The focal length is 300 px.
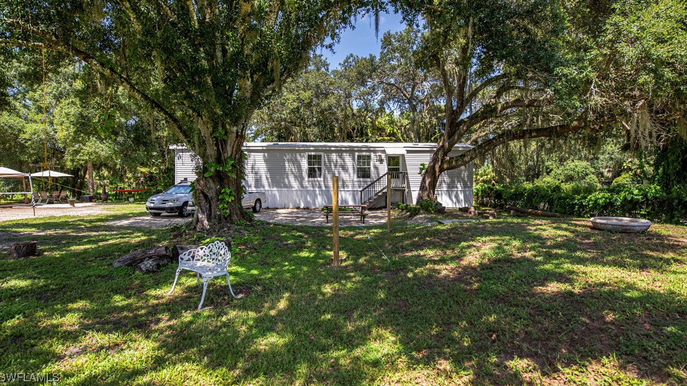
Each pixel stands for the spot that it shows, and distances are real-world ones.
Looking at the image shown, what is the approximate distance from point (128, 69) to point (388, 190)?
6977 mm

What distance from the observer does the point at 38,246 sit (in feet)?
21.9

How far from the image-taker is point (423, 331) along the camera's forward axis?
3.07 meters

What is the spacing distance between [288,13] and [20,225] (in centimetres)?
1076

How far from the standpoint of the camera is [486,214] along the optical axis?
12.0m

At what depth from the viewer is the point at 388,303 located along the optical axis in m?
3.77

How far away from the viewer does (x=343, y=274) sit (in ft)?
16.3

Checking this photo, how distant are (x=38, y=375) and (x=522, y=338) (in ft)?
13.4

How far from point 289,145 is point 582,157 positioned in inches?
947

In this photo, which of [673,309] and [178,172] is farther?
[178,172]

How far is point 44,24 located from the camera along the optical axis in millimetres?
6110

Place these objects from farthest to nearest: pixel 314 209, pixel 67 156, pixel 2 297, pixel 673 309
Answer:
pixel 67 156 → pixel 314 209 → pixel 2 297 → pixel 673 309

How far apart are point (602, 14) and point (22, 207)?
88.1 ft

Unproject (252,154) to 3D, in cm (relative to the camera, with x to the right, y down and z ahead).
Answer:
(-454, -190, 1505)

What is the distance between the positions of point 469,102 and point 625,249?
25.0ft

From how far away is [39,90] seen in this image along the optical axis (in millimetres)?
19798

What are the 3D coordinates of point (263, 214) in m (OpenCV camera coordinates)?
(-3.46, 0.93, 13.07)

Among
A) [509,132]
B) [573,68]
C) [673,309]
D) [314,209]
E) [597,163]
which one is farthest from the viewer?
[597,163]

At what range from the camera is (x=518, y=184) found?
62.5ft

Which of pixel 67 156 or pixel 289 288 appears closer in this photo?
pixel 289 288

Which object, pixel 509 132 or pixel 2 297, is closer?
pixel 2 297

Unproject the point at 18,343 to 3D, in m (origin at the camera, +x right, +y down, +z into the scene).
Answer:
(-3.03, 1.40, 2.84)

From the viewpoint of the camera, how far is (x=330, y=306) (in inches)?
146
